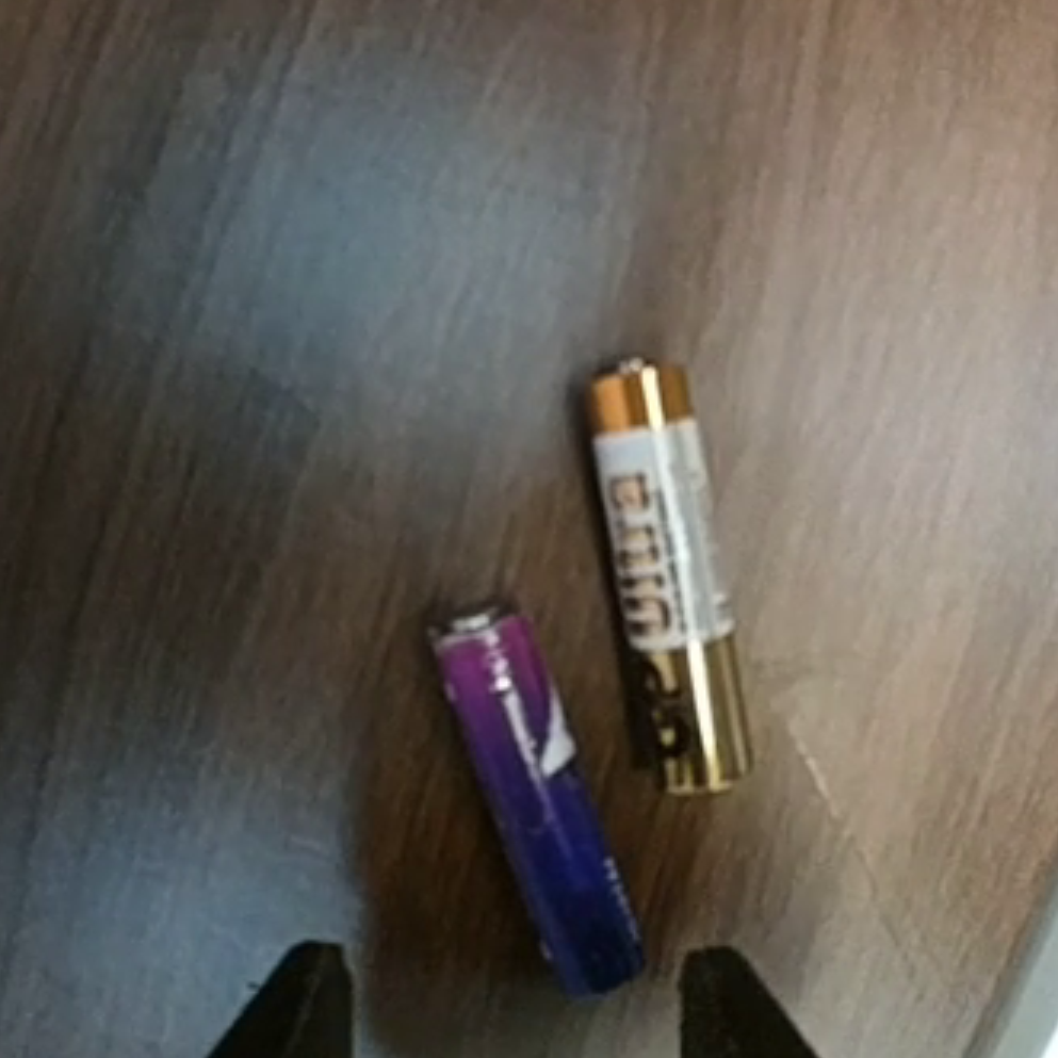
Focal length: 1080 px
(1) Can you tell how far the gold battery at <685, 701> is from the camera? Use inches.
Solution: 4.0 in
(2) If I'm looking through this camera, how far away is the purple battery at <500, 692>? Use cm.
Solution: 10.4 cm
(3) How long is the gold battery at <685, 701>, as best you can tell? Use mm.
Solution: 43 mm
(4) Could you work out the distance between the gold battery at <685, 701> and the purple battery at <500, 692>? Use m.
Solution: 0.018 m
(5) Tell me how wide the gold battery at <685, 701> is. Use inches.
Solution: 0.4 in
